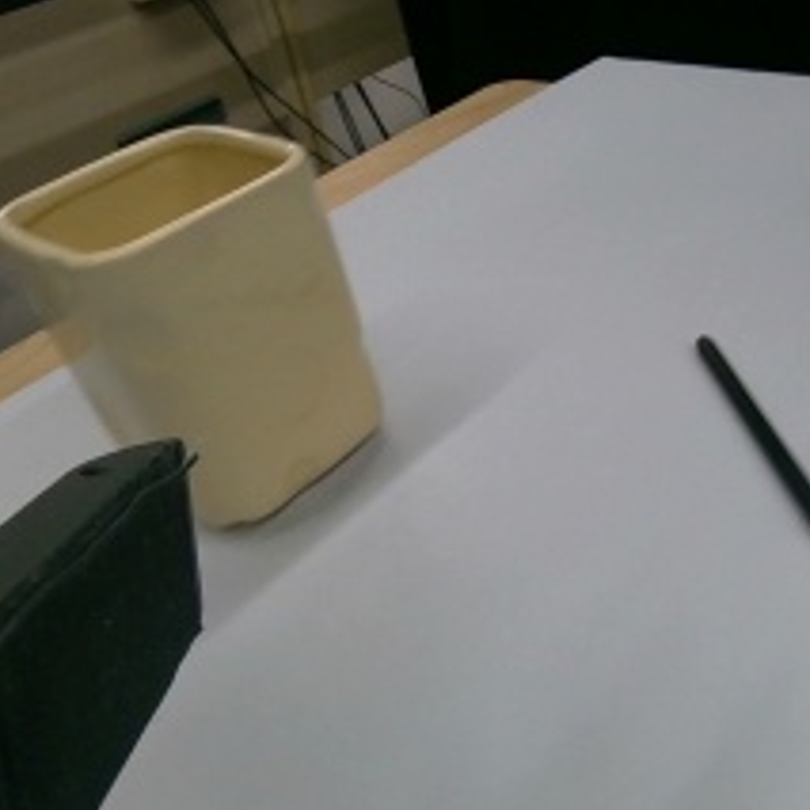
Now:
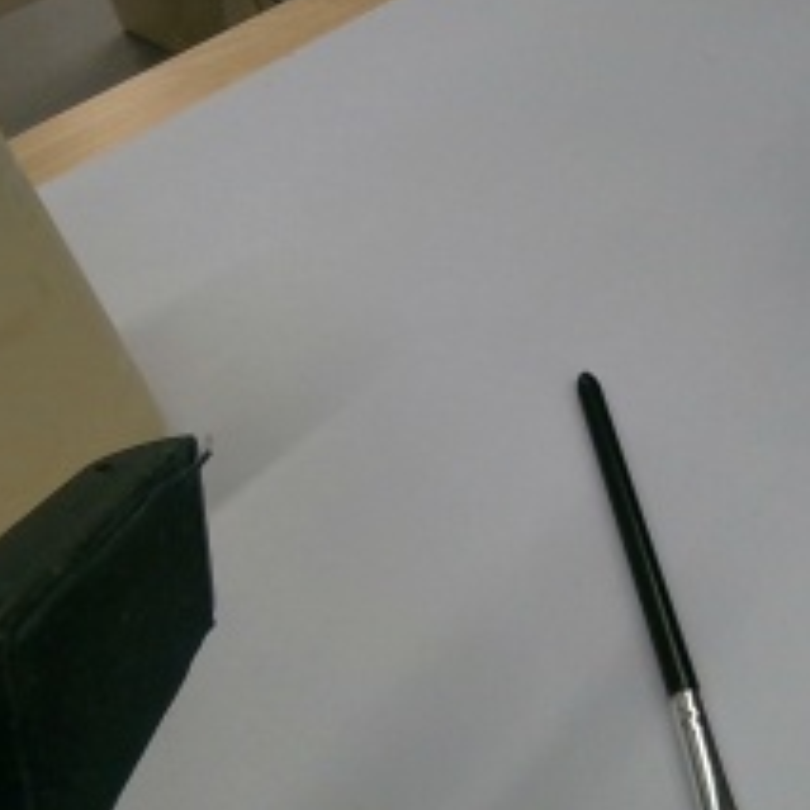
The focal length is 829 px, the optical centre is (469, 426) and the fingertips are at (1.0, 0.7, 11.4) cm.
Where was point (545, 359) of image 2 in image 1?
[663, 333]
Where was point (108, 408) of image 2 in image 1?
[353, 377]
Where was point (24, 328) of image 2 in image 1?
[313, 295]
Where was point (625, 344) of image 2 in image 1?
[724, 318]
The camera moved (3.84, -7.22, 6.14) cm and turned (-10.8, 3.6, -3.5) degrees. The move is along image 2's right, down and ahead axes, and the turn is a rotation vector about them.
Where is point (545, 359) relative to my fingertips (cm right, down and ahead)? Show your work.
Match in image 1: (663, 333)
Lens distortion: small
Corrected for the turn = (663, 333) rotated by (10.8, -3.6, 3.5) degrees = (625, 183)
Disparity in y = 183 - 359 = -176 px
Pixels from centre = 183 - 426 = -243 px
Depth = (focal length * move down - pixels from centre * move ahead) / disparity = (829 * (-7.22) - (-243) * 6.14) / (-176) = (-5985.38 - (-1492.02)) / (-176) = -4493.36 / (-176) = 25.5 cm
Right of the camera = (x - centre x) * depth / focal length = (545 - 469) * 25.5 / 829 = 2.3 cm
Down from the camera = (y - centre y) * depth / focal length = (359 - 426) * 25.5 / 829 = -2.1 cm
From the fingertips = (right, down, depth) - fingertips = (2.3, -2.1, 25.5) - (1.0, 0.7, 11.4) = (1.3, -2.8, 14.1) cm
If I closed now, would that point be between the fingertips? no
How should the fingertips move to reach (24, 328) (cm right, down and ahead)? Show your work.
Match in image 1: (313, 295)
Lens distortion: small
Corrected for the turn = (313, 295) rotated by (10.8, -3.6, 3.5) degrees = (263, 113)
Disparity in x = 263 - 24 = 239 px
Pixels from centre = 263 - 469 = -206 px
Depth = (focal length * move right - pixels from centre * move ahead) / disparity = (829 * 3.84 - (-206) * 6.14) / 239 = (3183.36 - (-1264.84)) / 239 = 4448.2 / 239 = 18.6 cm
Right of the camera = (x - centre x) * depth / focal length = (24 - 469) * 18.6 / 829 = -10.0 cm
Down from the camera = (y - centre y) * depth / focal length = (328 - 426) * 18.6 / 829 = -2.2 cm
From the fingertips = (right, down, depth) - fingertips = (-10.0, -2.2, 18.6) - (1.0, 0.7, 11.4) = (-11.0, -2.9, 7.2) cm
If I closed now, would that point be between the fingertips? no
